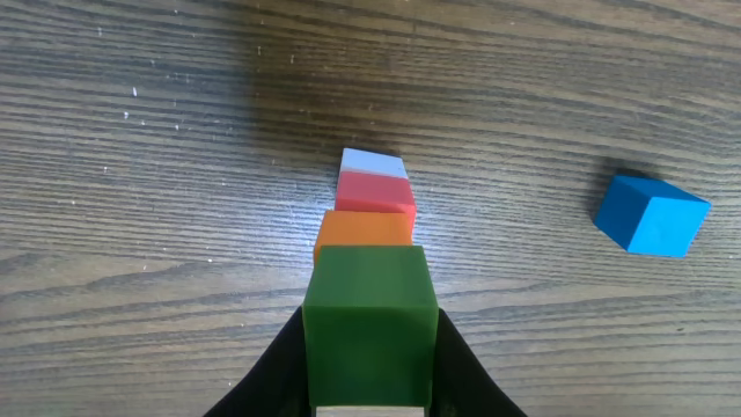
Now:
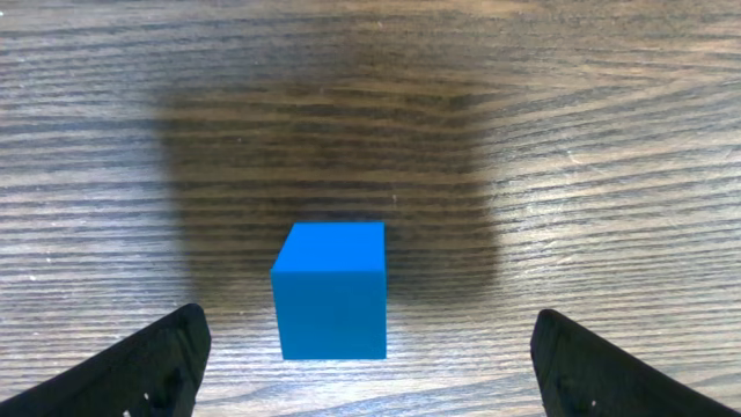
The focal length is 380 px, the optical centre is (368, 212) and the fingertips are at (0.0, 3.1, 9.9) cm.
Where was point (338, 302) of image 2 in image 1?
[674, 221]
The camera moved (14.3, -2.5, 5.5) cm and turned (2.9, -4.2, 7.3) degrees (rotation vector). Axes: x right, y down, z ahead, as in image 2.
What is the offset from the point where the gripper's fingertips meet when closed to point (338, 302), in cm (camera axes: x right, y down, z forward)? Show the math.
Same point in image 1: (674, 221)
Lens distortion: small
Corrected for the turn = (674, 221) rotated by (-2.9, 4.2, -7.3) degrees = (723, 198)
Parallax in x = 723 - 338 = 385 px
Pixels from centre = 723 - 368 = 355 px
Depth = (focal length · move right - pixels from centre · move ahead) / parallax = (380 · 14.3 - 355 · 5.5) / 385 = (5434 - 1952.5) / 385 = 3481.5 / 385 = 9.0 cm
Right of the camera = (x - centre x) · depth / focal length = (338 - 368) · 9.0 / 380 = -0.7 cm
Down from the camera = (y - centre y) · depth / focal length = (302 - 212) · 9.0 / 380 = 2.1 cm
Offset = (right, down, depth) - fingertips = (-0.7, 2.1, 9.0) - (0.0, 3.1, 9.9) = (-0.7, -1.0, -0.9) cm
Between the fingers? maybe
